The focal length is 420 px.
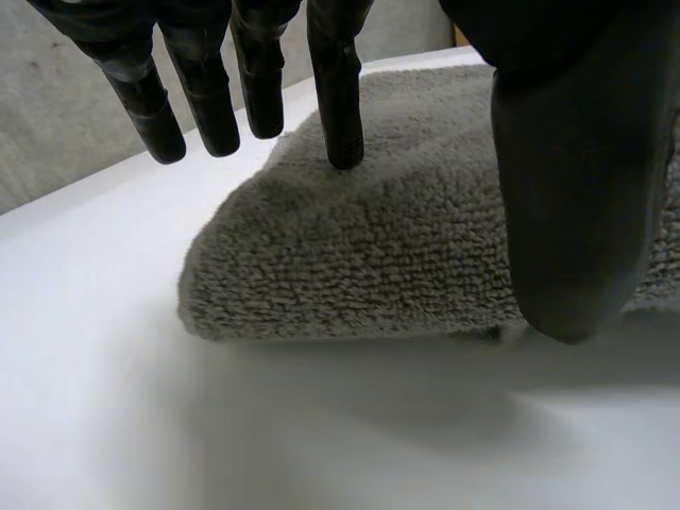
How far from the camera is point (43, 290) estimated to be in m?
0.323

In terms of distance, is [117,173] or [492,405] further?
[117,173]

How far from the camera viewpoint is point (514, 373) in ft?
0.541

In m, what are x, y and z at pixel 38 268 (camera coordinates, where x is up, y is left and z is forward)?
(-0.009, 0.264, 0.361)

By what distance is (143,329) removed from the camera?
0.244 m

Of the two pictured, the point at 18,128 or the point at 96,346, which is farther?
the point at 18,128

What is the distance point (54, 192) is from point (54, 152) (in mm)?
56

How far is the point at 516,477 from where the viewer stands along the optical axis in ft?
0.430

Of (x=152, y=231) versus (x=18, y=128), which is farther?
(x=18, y=128)

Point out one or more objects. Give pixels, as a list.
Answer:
- towel [425, 245]

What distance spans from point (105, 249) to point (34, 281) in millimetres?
59

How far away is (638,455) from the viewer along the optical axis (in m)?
0.129

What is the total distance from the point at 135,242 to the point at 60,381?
6.37 inches

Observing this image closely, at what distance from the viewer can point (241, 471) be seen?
0.501ft

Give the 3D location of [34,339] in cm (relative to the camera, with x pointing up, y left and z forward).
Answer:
(-5.2, 19.6, 26.4)

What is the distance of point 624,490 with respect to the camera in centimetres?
12.2

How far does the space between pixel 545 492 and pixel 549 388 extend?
0.041m

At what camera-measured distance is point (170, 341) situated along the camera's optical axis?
23.0 cm
